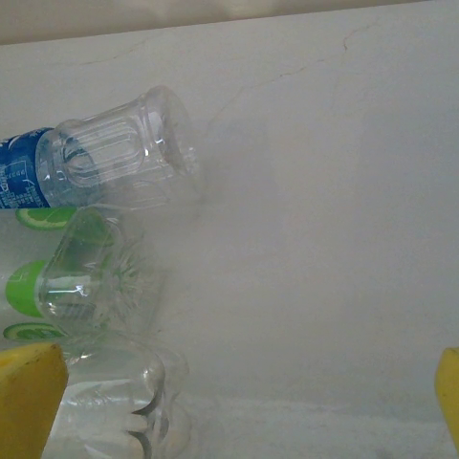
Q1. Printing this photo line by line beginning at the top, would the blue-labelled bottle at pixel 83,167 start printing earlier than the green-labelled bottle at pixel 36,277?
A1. yes

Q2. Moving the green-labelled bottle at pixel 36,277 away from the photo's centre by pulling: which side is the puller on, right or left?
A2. left

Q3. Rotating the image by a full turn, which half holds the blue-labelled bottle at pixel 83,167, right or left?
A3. left

